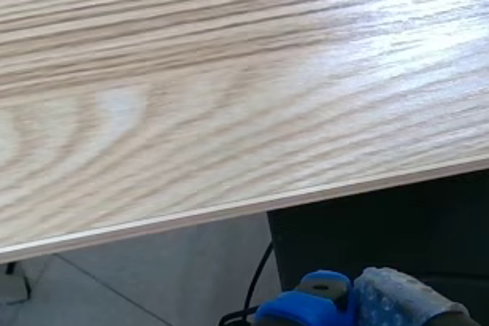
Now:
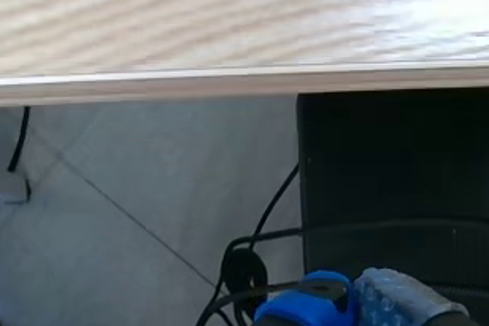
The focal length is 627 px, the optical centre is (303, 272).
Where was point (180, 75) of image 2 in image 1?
[132, 226]
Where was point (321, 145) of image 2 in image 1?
[289, 221]
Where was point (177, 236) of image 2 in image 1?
[175, 311]
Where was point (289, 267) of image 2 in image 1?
out of view
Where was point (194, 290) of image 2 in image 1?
out of view
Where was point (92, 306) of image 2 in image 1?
out of view
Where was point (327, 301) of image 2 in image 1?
on the gripper
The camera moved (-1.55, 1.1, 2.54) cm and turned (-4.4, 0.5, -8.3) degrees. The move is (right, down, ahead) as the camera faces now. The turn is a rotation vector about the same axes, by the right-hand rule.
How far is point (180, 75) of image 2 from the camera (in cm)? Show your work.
Same point in image 1: (132, 226)
Lens distortion: small
Without the rotation = (132, 226) rotated by (4.4, -0.5, 8.3) degrees = (136, 152)
Shift in y = 152 - 75 = 77 px
Pixels from centre = 152 - 272 = -120 px
Depth = (focal length · move down - pixels from centre · move ahead) / shift = (627 · 1.1 - (-120) · 2.54) / 77 = (689.7 - (-304.8)) / 77 = 994.5 / 77 = 12.9 cm
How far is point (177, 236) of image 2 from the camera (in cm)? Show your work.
Same point in image 1: (175, 311)
Lens distortion: small
Without the rotation = (175, 311) rotated by (4.4, -0.5, 8.3) degrees = (169, 244)
Shift in x = 169 - 177 = -8 px, too small to triangulate
Depth ≈ 85.1 cm
